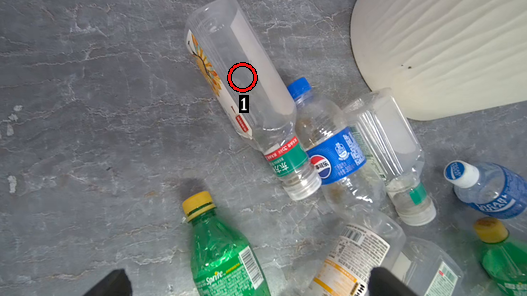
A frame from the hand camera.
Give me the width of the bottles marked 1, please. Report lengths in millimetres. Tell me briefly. The bottles marked 1 measures 65 millimetres across.
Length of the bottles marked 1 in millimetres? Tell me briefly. At full length, the bottles marked 1 measures close to 205 millimetres.
